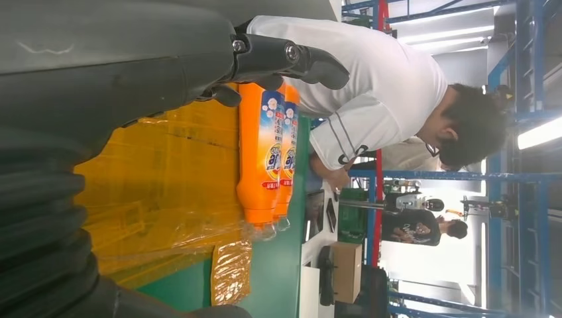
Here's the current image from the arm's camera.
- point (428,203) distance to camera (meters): 2.927
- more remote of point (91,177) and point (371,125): point (371,125)
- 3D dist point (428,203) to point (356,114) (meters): 2.641
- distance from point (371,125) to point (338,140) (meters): 0.088
